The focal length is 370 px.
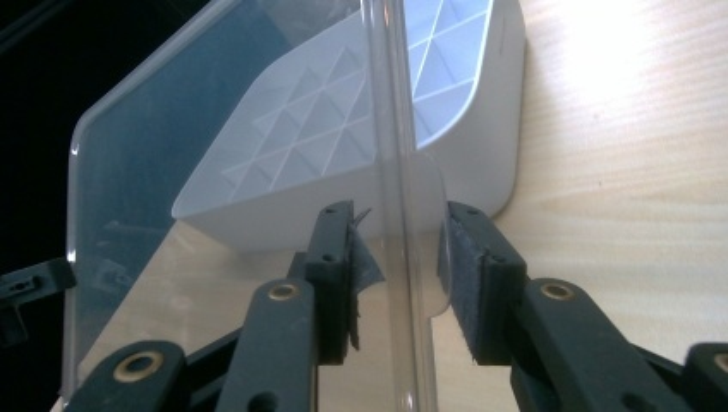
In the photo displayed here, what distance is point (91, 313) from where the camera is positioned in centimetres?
26.6

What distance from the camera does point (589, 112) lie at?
0.238 meters

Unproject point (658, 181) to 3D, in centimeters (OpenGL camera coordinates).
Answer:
(15.2, 1.3, -18.9)

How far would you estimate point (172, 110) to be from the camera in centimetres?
22.8

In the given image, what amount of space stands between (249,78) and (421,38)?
0.170 metres

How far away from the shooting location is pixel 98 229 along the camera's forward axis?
0.873 feet

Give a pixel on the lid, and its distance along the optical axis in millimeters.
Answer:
[172,155], 232 millimeters

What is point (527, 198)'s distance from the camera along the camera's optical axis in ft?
0.749

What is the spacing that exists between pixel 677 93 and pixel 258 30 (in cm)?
23.4

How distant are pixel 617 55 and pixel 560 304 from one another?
25.8cm

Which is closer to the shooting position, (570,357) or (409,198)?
(570,357)

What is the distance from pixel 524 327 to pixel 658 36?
0.887 feet

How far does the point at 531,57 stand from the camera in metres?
0.298

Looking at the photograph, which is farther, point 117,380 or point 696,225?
point 696,225

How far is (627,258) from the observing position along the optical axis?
176 mm

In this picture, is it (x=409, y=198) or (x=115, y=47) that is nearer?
(x=409, y=198)

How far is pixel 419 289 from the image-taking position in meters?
0.088

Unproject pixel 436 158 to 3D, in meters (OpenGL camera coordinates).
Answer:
(0.037, 0.024, -0.187)
